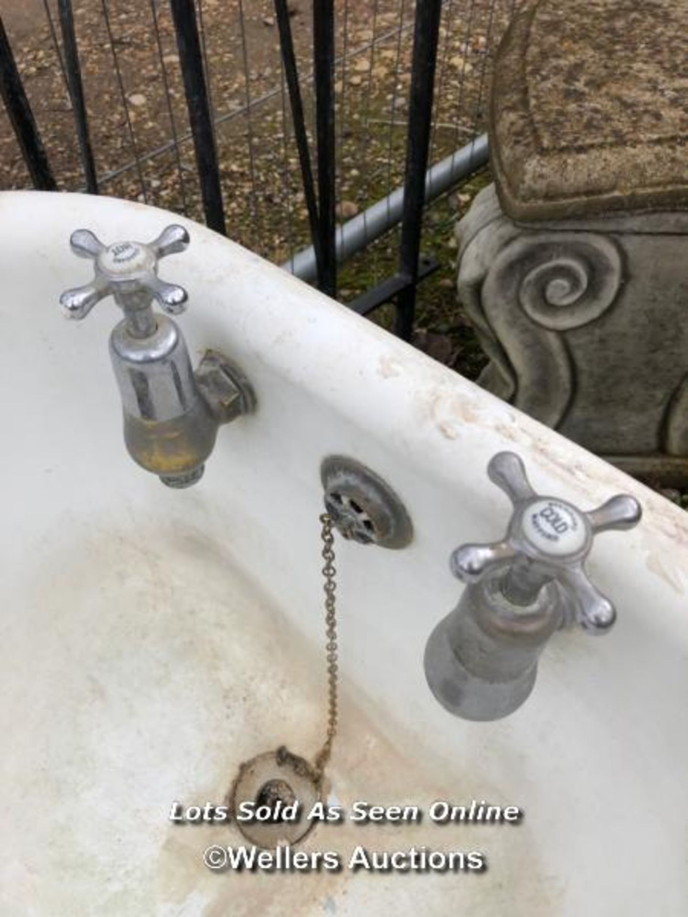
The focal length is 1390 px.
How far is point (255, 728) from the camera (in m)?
1.016
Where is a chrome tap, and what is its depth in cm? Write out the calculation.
Pixel: (518, 597)
Opposite edges: (454, 712), (570, 504)
Size in pixels = sqrt((570 - 454)^2 + (712 - 504)^2) = 238 px
Actual size: about 11.8 cm
Depth = focal length * actual size / size in pixels = 1390 * 11.8 / 238 = 68.9 cm
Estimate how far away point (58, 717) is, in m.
1.014
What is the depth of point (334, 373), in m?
0.813
